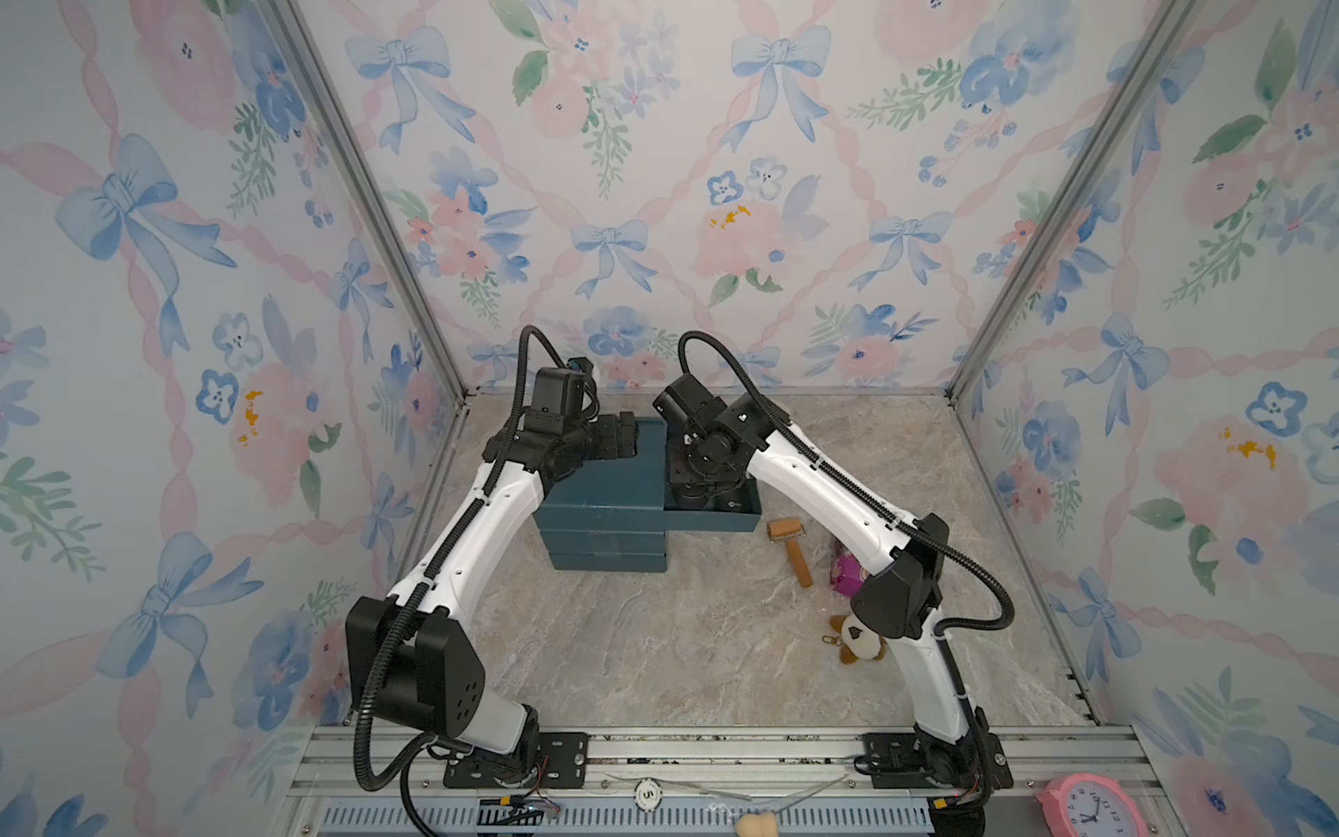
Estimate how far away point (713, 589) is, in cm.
92.9
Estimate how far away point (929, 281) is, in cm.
105.4
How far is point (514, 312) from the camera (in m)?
1.11
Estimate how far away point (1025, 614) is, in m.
0.91
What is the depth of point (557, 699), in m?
0.81
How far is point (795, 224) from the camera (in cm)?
96.6
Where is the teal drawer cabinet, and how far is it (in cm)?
(607, 514), 77.4 cm
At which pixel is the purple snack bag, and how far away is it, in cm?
(848, 576), 88.2 cm
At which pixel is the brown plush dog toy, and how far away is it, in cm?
(857, 642), 84.4 cm
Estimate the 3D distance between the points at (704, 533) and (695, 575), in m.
0.09
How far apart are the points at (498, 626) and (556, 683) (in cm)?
14.5
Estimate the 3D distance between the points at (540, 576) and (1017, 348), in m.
1.05
